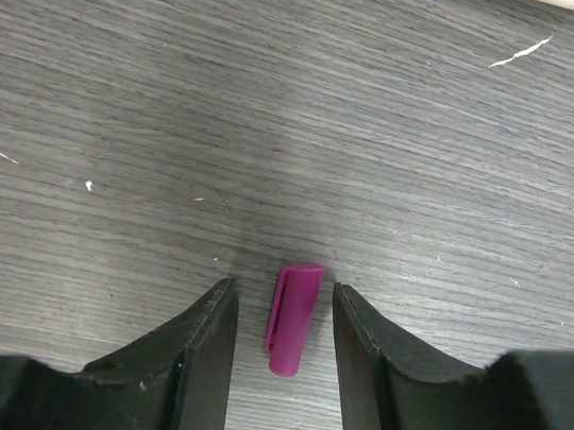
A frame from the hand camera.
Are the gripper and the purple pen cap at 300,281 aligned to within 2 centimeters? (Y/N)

Y

